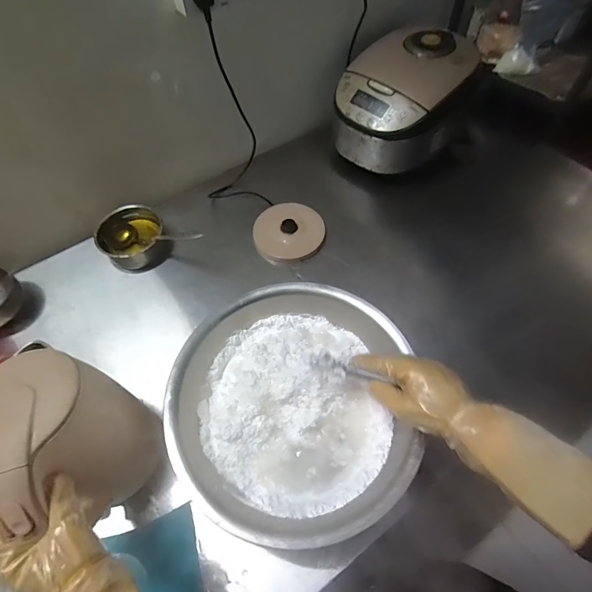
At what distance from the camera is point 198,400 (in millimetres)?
580

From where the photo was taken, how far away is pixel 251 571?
50.7 cm

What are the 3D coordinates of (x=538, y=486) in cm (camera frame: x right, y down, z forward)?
(22.5, 17.7, 33.8)

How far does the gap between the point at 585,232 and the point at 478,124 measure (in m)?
0.461

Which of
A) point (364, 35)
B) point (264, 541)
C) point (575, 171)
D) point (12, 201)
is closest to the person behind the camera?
point (264, 541)

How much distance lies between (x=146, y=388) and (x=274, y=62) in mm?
688

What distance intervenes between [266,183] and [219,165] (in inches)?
5.19

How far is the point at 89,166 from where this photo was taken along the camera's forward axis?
0.808 meters

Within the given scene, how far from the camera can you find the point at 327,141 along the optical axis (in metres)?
0.916

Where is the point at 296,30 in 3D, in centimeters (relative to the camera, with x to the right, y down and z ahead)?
(0.1, -53.4, 73.0)

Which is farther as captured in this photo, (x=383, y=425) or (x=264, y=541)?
(x=383, y=425)

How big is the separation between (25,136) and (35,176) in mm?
77

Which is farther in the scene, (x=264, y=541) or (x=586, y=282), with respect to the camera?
(x=586, y=282)

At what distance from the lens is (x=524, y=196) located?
3.972ft

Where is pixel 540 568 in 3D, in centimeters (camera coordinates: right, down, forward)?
(43.2, 48.1, 64.1)

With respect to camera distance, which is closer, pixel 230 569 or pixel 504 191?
pixel 230 569

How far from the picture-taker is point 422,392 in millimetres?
416

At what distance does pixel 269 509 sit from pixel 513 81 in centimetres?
119.9

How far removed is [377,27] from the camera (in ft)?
3.535

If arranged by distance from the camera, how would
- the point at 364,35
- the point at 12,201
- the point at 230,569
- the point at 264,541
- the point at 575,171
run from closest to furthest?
1. the point at 264,541
2. the point at 230,569
3. the point at 12,201
4. the point at 575,171
5. the point at 364,35

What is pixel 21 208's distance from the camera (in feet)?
2.502

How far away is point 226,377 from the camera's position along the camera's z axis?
2.061ft

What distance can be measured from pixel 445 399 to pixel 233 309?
1.174 ft
